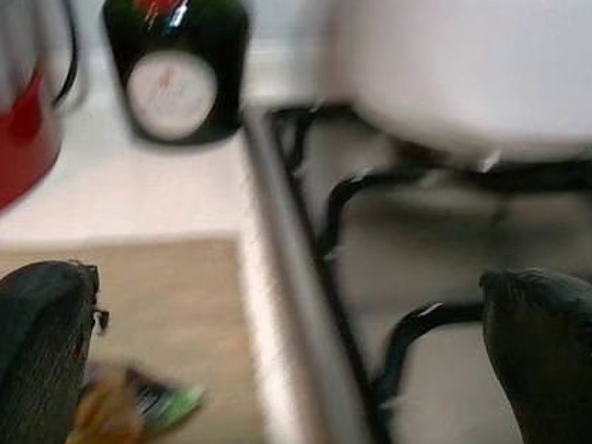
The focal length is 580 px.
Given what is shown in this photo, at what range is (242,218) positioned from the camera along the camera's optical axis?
1.070ft

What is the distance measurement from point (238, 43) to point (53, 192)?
0.515 ft

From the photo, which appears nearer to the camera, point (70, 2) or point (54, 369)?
point (54, 369)

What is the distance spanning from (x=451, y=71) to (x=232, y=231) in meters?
0.137

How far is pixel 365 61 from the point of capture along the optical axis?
0.963ft

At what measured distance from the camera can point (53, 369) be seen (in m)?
0.074

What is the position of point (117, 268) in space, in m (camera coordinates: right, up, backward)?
(-0.087, -0.022, -0.271)

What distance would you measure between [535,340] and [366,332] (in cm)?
14.3

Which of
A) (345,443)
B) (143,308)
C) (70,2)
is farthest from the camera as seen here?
(70,2)

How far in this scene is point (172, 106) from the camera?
0.370 metres

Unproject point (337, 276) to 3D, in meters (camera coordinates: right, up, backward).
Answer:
(0.018, -0.024, -0.259)

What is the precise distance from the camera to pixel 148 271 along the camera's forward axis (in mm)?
271

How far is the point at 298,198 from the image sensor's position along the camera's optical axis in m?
0.318

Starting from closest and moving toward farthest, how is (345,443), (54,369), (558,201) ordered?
(54,369) < (345,443) < (558,201)

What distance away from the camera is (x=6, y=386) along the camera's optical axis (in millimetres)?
60

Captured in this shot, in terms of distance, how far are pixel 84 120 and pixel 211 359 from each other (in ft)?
0.886

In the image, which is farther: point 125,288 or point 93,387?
point 125,288

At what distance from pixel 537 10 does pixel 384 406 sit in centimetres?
17.1

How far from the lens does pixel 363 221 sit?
29.9cm

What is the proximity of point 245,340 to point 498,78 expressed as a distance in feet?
0.521

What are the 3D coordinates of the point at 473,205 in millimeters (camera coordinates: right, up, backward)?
(94, 9, -316)

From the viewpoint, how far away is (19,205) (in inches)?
12.75
